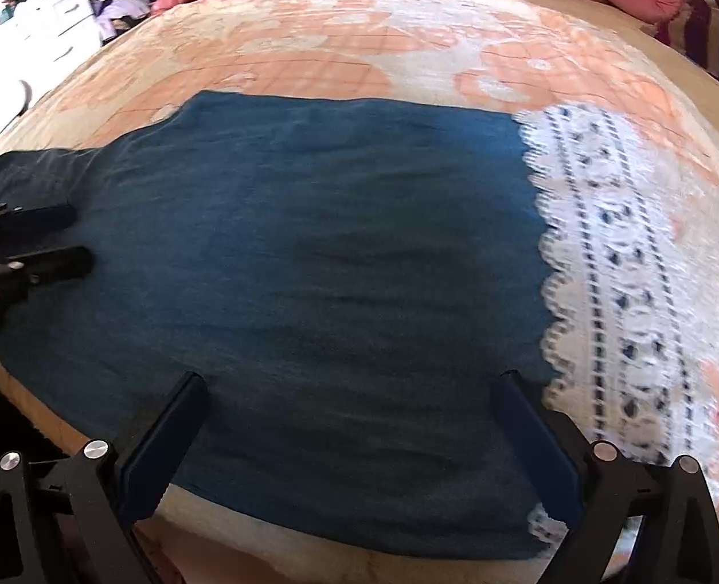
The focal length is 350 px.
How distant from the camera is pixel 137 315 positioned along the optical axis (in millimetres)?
129

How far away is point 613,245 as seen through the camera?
11.1 centimetres

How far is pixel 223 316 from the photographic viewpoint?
0.409ft

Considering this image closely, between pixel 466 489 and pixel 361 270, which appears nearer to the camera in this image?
pixel 466 489

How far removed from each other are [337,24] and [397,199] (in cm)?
33.6

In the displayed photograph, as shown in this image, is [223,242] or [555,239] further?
[223,242]

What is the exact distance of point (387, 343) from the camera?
0.115m

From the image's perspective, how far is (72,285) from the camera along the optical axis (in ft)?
0.470

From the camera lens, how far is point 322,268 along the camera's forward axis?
13.1 centimetres

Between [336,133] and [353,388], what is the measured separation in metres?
0.132

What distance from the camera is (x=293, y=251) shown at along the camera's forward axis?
136 millimetres

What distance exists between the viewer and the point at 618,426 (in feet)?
0.271

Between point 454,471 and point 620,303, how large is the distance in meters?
0.081

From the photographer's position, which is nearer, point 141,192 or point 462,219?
point 462,219

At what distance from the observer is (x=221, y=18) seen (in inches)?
17.20

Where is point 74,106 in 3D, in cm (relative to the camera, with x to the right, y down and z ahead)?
(-40.4, -26.1, 32.4)

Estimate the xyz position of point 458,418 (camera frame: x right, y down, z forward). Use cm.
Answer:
(3.1, 3.9, 10.0)

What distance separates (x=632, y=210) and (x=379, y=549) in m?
0.157

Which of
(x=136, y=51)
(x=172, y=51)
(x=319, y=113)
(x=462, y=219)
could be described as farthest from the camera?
(x=136, y=51)

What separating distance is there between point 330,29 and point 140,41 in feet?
1.559

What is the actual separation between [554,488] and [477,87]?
25.3cm

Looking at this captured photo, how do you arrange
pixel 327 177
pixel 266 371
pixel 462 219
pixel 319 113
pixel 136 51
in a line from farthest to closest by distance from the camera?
1. pixel 136 51
2. pixel 319 113
3. pixel 327 177
4. pixel 462 219
5. pixel 266 371

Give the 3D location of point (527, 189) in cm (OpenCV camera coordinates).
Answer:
(7.3, -4.4, 13.7)
